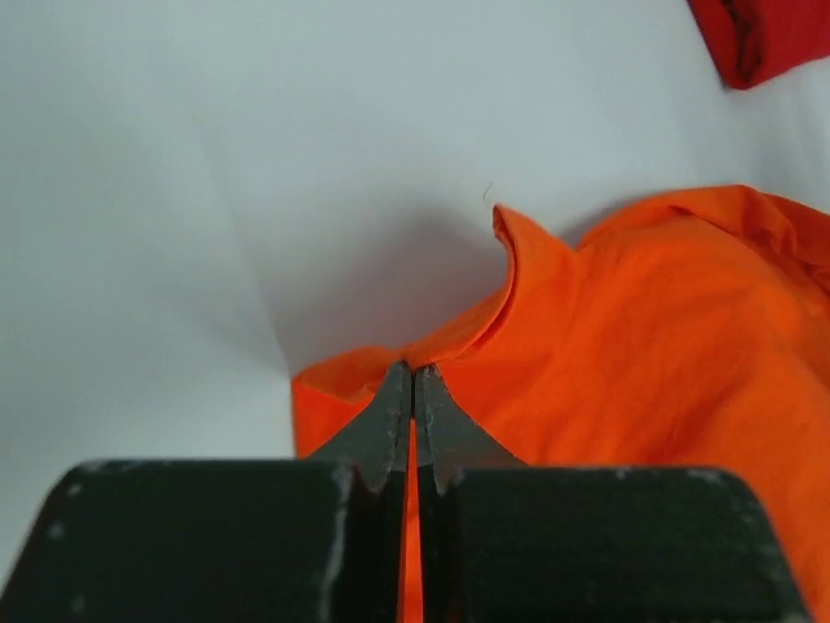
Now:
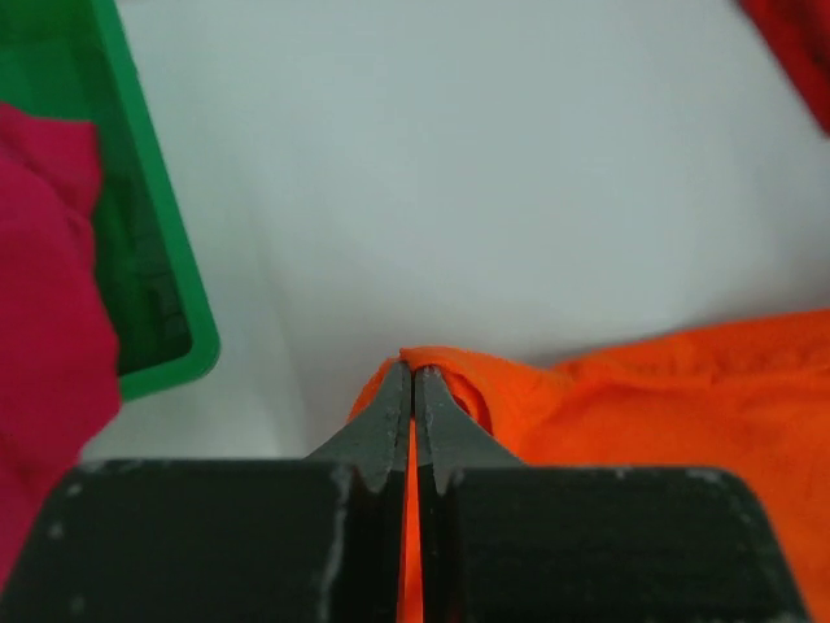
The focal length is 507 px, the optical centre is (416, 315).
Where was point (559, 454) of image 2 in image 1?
hidden
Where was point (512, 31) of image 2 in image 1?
out of view
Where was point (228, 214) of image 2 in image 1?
out of view
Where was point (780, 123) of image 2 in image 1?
[686, 69]
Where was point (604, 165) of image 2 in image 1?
[512, 95]
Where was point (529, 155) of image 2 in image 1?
[423, 70]
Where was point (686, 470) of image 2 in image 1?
on the gripper
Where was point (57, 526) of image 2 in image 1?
on the gripper
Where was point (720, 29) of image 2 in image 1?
out of view
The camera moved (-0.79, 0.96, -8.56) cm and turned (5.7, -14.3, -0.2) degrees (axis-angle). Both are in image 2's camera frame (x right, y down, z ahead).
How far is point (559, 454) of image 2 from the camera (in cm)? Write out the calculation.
In image 1: hidden, so can't triangulate
Estimated depth: about 31.0 cm
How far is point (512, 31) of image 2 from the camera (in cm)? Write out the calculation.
In image 1: out of view, so can't triangulate
Estimated depth: about 38.8 cm
